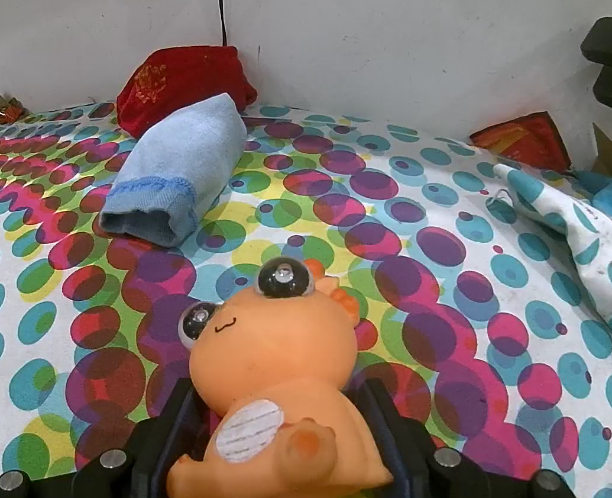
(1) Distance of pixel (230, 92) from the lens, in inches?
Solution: 9.9 in.
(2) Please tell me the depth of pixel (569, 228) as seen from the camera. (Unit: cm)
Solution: 15.7 cm.
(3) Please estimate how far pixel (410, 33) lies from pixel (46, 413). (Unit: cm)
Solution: 31.5 cm.
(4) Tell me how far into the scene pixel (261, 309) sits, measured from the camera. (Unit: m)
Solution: 0.093 m.
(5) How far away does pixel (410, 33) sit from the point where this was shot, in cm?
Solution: 23.2 cm.
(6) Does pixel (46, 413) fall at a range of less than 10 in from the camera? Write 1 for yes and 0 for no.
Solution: 1
